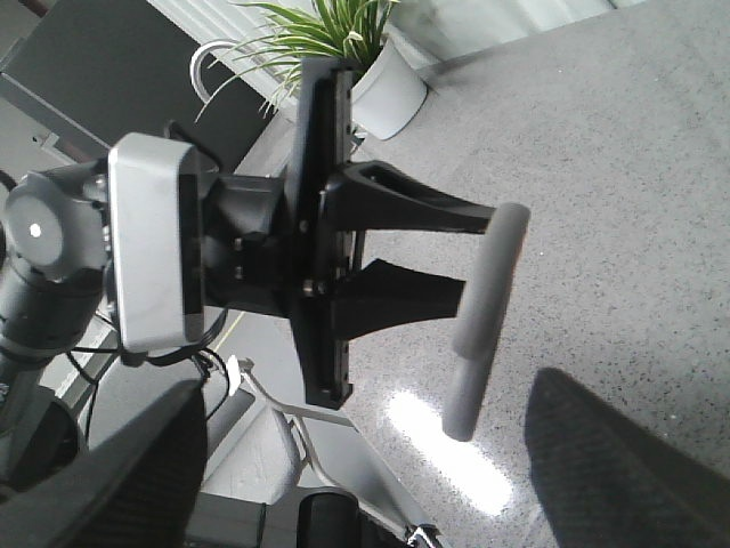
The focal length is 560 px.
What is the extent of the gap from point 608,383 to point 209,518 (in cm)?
35.4

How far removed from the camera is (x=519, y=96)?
80.8 centimetres

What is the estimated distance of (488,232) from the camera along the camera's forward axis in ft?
0.57

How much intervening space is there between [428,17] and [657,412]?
874mm

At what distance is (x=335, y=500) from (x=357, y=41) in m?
0.79

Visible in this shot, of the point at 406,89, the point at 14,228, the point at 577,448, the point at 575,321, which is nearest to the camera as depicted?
the point at 577,448

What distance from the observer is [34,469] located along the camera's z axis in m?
0.41

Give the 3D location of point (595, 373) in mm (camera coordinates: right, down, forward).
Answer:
(176, 87, 436)

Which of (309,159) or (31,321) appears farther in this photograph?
(31,321)

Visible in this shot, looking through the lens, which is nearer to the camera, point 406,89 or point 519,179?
point 519,179

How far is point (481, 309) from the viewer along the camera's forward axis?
0.512 feet

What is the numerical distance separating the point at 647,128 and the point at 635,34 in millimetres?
181

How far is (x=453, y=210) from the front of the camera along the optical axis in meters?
0.24

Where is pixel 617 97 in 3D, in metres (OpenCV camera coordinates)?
(0.275, -0.182, 0.623)

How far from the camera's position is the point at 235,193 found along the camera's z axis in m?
0.24

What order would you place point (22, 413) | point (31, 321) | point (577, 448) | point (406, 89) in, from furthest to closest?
1. point (406, 89)
2. point (22, 413)
3. point (31, 321)
4. point (577, 448)

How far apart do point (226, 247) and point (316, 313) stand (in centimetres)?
4.8

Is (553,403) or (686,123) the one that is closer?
(553,403)

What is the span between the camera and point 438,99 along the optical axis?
1055 mm

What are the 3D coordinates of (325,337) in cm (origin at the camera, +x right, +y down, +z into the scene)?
(-2.0, 3.4, 25.2)

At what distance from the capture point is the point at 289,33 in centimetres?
102.6

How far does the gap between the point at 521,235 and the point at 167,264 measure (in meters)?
0.12

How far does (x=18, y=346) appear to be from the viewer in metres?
0.34
